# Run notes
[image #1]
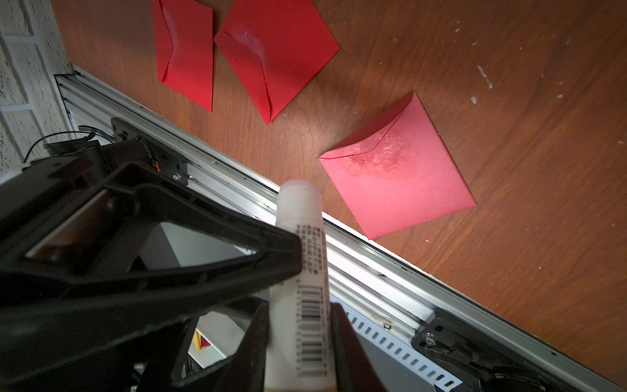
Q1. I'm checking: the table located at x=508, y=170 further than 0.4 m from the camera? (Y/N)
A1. N

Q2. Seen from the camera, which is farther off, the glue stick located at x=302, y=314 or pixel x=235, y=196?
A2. pixel x=235, y=196

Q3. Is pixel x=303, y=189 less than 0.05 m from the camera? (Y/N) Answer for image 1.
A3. N

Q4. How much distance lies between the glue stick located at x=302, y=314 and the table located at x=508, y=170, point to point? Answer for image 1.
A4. 0.191 m

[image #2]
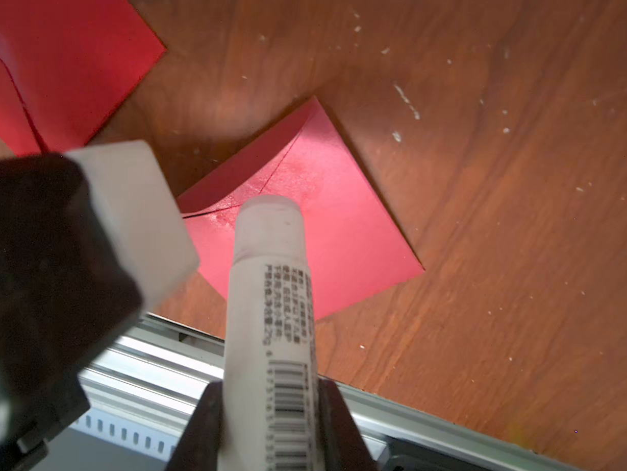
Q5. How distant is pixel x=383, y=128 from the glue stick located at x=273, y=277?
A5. 0.098 m

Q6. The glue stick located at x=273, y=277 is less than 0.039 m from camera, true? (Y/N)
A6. N

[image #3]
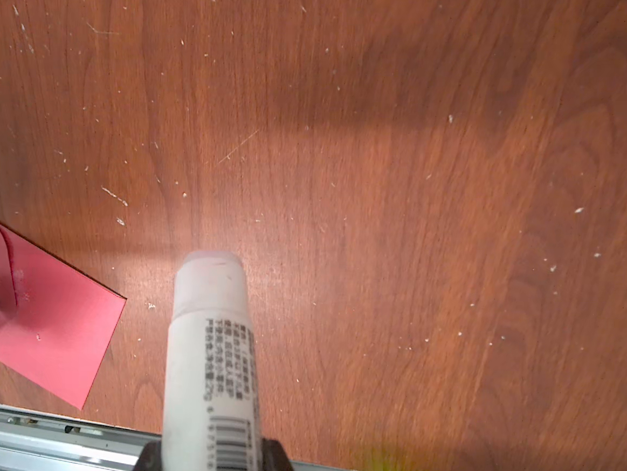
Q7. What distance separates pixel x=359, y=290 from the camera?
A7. 0.215 m

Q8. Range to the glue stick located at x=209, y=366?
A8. 0.080 m

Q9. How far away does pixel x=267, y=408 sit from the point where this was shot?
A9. 0.238 m

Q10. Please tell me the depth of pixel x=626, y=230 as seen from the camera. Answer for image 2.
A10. 0.180 m

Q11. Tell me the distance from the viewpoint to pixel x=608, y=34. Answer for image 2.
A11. 0.141 m

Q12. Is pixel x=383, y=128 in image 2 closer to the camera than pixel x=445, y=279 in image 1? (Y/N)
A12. Y

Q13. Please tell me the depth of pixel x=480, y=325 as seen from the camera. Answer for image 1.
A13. 0.228 m

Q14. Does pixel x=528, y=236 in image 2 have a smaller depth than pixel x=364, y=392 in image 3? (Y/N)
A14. Y

